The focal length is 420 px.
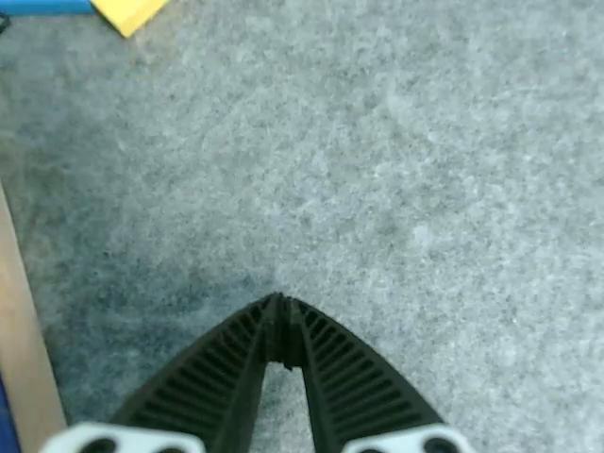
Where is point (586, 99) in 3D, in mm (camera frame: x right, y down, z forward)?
(90, -42, 141)

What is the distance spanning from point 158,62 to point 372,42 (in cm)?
7.4

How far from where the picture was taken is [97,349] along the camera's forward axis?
0.137 meters

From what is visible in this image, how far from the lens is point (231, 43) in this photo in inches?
5.84

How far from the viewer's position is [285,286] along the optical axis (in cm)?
13.7

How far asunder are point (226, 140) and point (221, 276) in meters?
0.046

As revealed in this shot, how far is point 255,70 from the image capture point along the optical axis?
0.481ft

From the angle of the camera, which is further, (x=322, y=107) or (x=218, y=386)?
(x=322, y=107)

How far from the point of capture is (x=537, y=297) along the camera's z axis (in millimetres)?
133

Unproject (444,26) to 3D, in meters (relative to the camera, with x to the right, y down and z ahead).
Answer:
(0.045, -0.068, 0.146)

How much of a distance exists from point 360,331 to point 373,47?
95 mm

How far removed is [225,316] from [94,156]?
2.77 inches

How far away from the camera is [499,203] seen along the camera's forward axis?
0.453ft

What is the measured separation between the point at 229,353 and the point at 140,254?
60 millimetres

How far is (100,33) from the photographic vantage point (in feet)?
0.493

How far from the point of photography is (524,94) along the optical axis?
14.2 centimetres

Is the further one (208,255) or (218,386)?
(208,255)

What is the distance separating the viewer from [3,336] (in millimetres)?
130

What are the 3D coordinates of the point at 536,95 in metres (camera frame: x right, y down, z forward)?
(0.074, -0.044, 0.142)

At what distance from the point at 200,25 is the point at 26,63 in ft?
0.207
